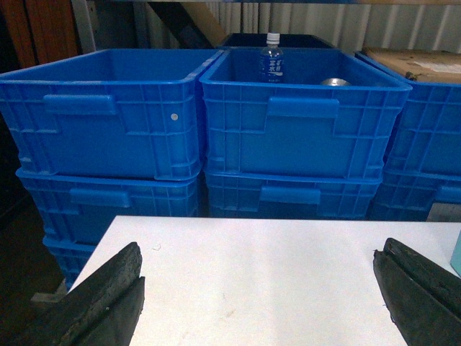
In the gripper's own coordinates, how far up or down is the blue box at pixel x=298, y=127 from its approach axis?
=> down: 9.1 cm
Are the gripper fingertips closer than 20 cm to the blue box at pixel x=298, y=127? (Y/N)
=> N
